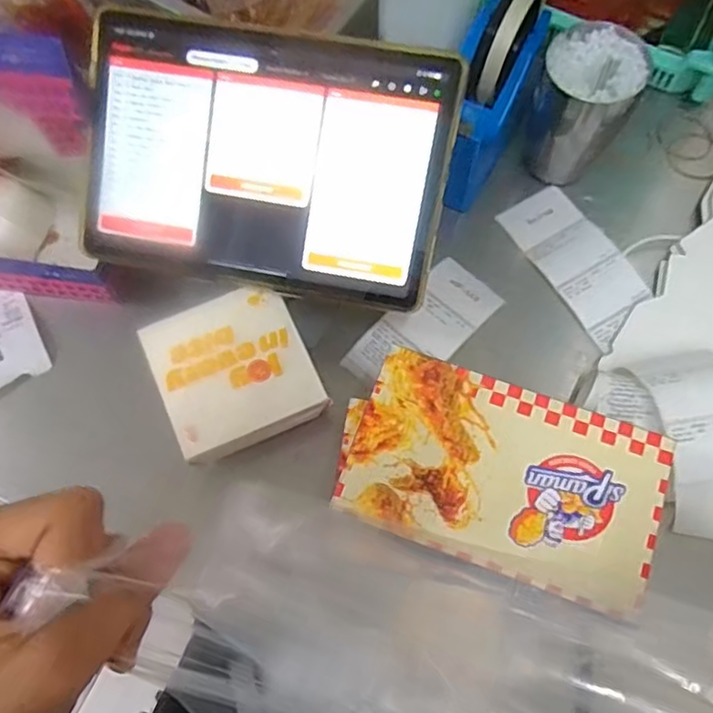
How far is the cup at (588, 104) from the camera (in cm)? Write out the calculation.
Edges: (620, 26), (533, 177)
Actual span ≈ 14.1 cm
Span in pixels = √((620 − 533)² + (177 − 26)²) = 174 px
Focal length ≈ 620 px
Distance from the camera = focal length × actual span ÷ span in pixels = 620 × 14.1 ÷ 174 = 50.2 cm
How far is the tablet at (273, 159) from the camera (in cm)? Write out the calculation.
Edges: (92, 127), (445, 185)
Actual span ≈ 24.7 cm
Span in pixels = √((445 − 92)² + (185 − 127)²) = 358 px
Distance from the camera = focal length × actual span ÷ span in pixels = 620 × 24.7 ÷ 358 = 42.8 cm
